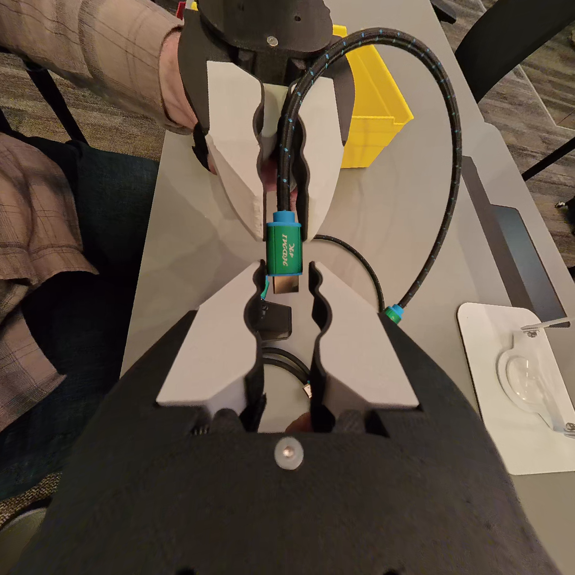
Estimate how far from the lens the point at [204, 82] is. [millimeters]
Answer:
119 mm
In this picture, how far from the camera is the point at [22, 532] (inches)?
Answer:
24.7 in
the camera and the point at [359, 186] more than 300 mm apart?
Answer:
yes
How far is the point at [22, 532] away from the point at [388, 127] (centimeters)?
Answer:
124.3 cm
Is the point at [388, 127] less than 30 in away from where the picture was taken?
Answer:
yes
